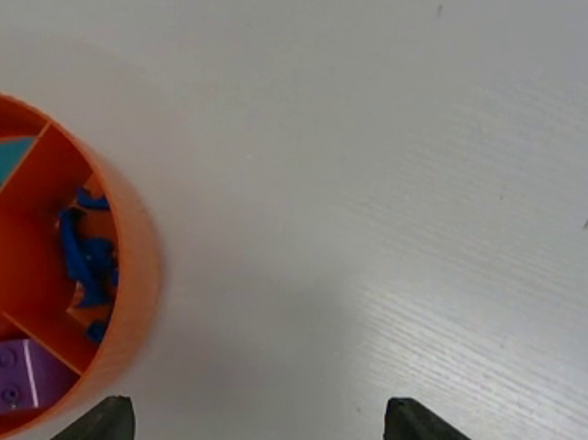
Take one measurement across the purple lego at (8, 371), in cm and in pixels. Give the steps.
Physical span ≈ 3.1 cm
Endpoints: (4, 341), (14, 410)
Span in pixels = √((14 − 4)² + (410 − 341)²) = 70 px
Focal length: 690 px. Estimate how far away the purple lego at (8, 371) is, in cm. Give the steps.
Depth = focal length × physical span / span in pixels = 690 × 3.1 / 70 = 30.6 cm
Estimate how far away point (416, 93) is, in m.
0.355
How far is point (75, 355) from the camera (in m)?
0.311
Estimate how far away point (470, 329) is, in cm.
35.3
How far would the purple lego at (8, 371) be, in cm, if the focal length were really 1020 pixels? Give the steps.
Depth = focal length × physical span / span in pixels = 1020 × 3.1 / 70 = 45.2 cm
